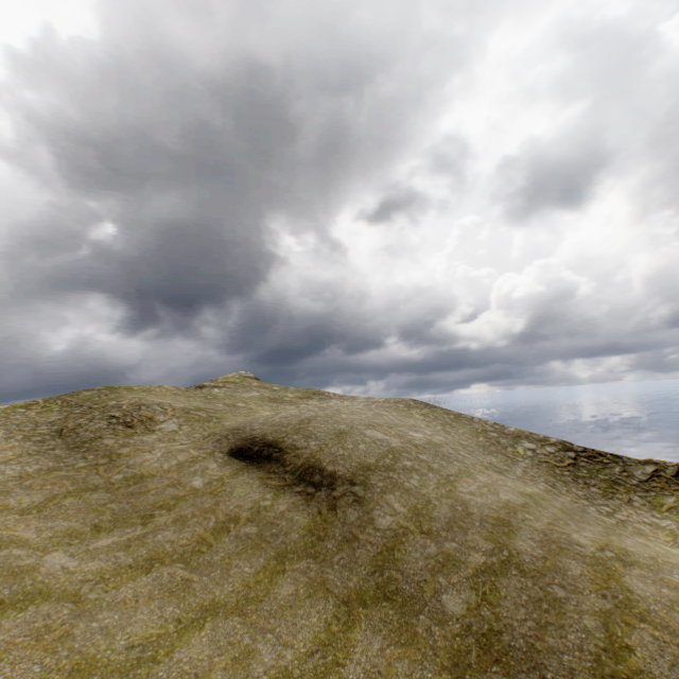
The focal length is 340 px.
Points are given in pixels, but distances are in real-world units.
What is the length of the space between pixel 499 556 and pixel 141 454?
18.2 meters

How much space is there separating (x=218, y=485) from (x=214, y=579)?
19.2 feet

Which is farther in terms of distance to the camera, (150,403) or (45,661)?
(150,403)

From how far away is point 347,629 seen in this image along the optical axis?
30.8ft

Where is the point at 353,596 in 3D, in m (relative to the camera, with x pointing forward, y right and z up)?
(10.36, 0.44, -7.85)

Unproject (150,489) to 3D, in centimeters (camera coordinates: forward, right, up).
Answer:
(1570, -876, -694)

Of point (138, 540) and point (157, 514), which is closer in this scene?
point (138, 540)

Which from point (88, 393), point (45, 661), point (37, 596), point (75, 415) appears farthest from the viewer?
point (88, 393)

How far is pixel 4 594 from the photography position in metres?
8.91

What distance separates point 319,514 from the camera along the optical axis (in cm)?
1399

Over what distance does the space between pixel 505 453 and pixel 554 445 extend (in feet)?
18.4

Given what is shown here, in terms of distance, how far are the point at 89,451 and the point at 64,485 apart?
13.1 ft

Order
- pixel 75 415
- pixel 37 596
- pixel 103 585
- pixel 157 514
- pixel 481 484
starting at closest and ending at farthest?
1. pixel 37 596
2. pixel 103 585
3. pixel 157 514
4. pixel 481 484
5. pixel 75 415

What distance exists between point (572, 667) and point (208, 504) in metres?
13.3

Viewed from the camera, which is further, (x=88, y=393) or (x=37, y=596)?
(x=88, y=393)

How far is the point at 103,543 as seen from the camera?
1193cm

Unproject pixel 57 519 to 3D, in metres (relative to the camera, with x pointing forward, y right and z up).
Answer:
(12.87, -10.68, -6.82)

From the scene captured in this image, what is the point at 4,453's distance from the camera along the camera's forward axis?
17750mm

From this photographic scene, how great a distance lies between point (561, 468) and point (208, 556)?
91.3ft

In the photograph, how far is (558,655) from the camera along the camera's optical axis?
8469 mm

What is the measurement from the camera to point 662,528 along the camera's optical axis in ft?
70.4

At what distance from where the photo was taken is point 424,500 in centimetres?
1491

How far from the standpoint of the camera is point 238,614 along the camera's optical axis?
9.63 m
